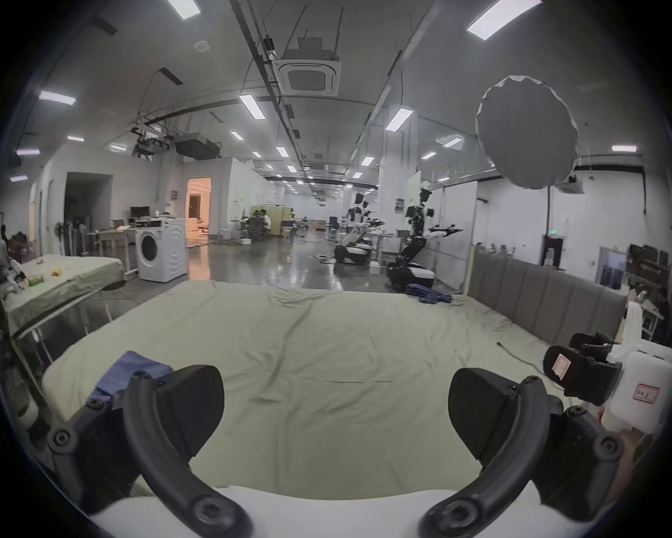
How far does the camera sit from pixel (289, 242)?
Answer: 6768 millimetres.
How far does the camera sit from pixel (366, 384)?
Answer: 477 millimetres.
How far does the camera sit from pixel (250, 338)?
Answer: 627 millimetres.
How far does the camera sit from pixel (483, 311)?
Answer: 993 millimetres.
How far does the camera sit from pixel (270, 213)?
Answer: 6872 millimetres.
